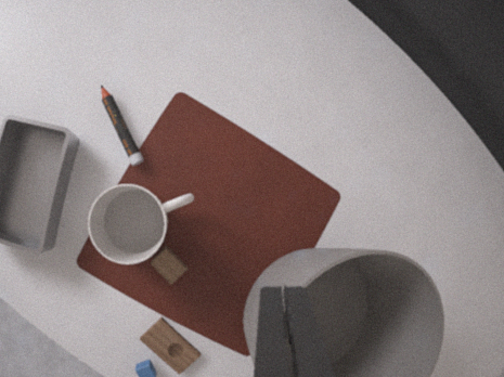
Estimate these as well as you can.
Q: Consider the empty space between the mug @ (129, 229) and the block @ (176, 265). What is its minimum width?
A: 8 mm
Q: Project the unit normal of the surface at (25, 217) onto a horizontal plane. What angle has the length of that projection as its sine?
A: 0°
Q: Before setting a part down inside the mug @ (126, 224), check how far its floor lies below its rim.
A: 76 mm
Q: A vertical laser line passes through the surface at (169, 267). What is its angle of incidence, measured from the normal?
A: 0°
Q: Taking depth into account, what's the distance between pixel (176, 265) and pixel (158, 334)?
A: 101 mm
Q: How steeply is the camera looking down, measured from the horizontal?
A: 77°
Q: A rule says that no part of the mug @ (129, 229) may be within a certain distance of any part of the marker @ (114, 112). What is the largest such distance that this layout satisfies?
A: 28 mm
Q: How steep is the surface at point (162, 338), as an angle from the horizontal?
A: 0°
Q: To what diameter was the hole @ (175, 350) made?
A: 21 mm
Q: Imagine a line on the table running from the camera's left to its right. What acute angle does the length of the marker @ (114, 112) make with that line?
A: 62°
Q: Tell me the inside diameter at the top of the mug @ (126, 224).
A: 79 mm
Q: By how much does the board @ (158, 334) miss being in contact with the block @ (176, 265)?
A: 52 mm
